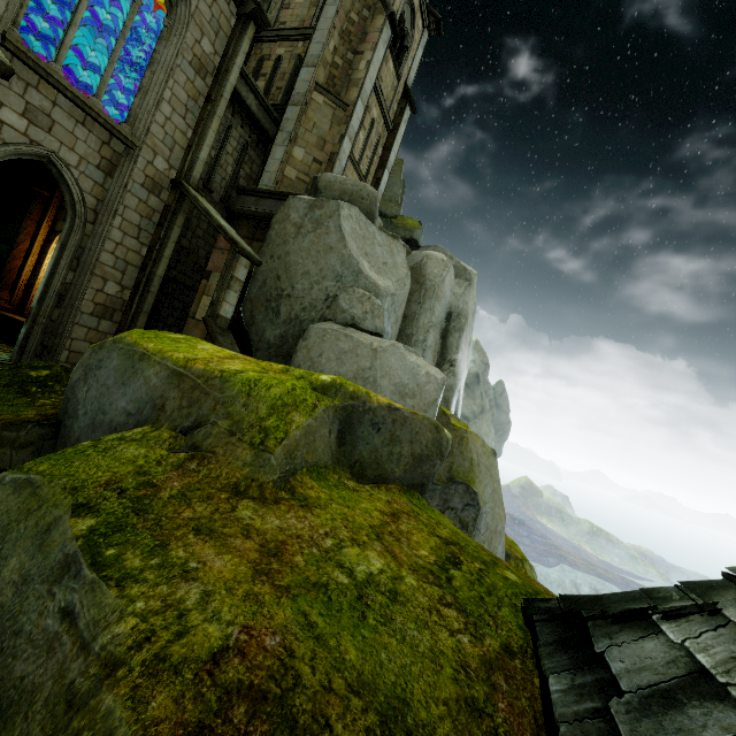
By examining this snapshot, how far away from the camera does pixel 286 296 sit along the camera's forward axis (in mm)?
11578

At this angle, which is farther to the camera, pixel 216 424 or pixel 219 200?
pixel 219 200

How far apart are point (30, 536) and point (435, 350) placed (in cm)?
1559

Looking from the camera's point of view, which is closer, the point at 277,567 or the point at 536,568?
the point at 277,567

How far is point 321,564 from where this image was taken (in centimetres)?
262

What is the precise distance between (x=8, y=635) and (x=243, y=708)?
1456 mm

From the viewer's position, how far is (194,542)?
7.89ft

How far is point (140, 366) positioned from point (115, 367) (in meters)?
0.49

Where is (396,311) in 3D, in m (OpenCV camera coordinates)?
(1.01, -2.03, 13.15)

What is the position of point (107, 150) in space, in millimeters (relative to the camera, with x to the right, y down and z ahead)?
(-6940, -5806, 9805)

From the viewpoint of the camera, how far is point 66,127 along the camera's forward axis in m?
8.88

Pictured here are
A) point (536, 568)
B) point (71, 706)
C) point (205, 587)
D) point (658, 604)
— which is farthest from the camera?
point (536, 568)

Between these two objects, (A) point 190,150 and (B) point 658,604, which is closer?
(B) point 658,604

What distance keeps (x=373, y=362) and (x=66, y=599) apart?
26.7 ft

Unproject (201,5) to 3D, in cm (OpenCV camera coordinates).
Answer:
(-483, -1054, 1069)

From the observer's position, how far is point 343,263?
1119 cm

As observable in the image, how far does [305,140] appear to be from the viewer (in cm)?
1431

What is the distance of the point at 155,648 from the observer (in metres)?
1.68

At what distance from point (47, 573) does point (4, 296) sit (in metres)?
15.9

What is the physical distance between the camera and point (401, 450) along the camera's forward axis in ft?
16.6

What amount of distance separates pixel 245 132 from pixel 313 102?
9.74 feet

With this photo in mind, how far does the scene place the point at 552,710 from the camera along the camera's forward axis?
2.00 m

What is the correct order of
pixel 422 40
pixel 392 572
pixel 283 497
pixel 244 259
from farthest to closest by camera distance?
pixel 422 40 > pixel 244 259 > pixel 283 497 > pixel 392 572
